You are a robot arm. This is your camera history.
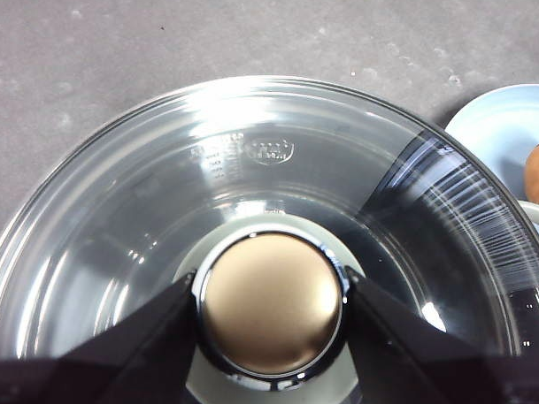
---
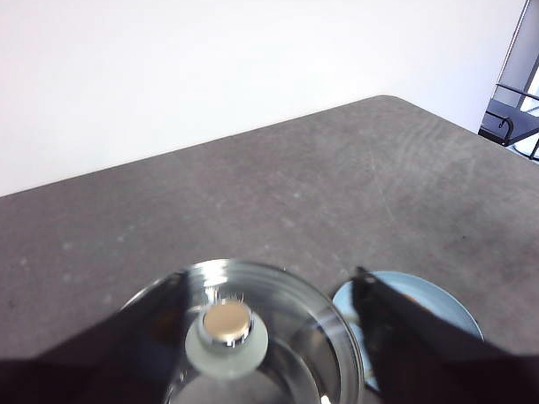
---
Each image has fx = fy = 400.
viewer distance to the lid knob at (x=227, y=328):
318 mm.
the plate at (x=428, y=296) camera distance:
583 mm.
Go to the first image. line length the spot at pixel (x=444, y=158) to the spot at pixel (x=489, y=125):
197 mm.
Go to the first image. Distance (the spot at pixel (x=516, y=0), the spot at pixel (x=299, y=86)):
358 mm.
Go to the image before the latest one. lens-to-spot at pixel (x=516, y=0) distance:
419 mm.
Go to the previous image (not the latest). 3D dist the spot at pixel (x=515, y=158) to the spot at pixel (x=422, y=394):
335 mm.
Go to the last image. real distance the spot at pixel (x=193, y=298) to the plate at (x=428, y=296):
348 mm.
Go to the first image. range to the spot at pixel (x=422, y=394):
74 mm.
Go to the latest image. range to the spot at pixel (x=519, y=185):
850 mm.
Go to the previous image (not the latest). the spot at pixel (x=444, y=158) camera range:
195 mm.
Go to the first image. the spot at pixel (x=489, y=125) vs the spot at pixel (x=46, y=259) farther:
The spot at pixel (x=489, y=125).
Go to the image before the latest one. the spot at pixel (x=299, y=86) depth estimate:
205 mm.
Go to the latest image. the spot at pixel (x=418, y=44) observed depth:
1177 mm.
